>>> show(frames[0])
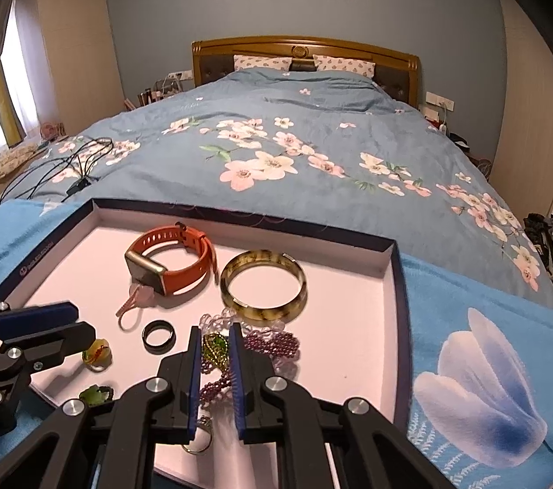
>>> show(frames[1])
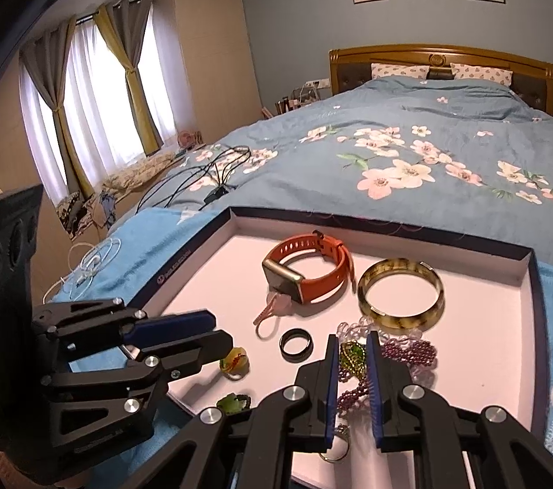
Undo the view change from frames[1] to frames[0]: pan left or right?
Left
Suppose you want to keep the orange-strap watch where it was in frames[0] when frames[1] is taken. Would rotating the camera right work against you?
No
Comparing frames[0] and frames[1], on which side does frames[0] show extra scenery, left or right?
Right
